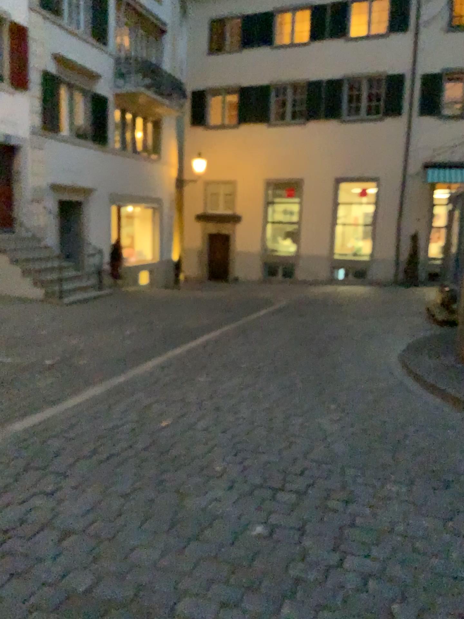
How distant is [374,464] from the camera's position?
3.27 m

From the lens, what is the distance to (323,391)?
15.7 feet

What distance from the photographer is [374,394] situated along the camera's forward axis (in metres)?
4.75

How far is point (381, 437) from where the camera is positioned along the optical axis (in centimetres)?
372

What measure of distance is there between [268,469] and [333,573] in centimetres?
100

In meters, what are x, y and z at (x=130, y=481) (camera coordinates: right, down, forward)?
(-0.56, 1.00, 2.92)

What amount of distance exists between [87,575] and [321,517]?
1.15 metres

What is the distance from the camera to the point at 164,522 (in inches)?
98.7

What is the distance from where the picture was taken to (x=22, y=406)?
4086mm

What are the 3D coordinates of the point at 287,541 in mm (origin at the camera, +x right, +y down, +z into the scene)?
(258, 1091, 2385)

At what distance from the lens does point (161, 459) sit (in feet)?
10.6

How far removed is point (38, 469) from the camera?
3.03m

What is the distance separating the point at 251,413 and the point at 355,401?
39.1 inches

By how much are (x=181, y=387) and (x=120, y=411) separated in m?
0.85

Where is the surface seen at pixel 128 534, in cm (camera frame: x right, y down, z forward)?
(-47, 106, 240)

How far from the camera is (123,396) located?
4.47 meters

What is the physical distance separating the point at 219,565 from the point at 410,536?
0.94m
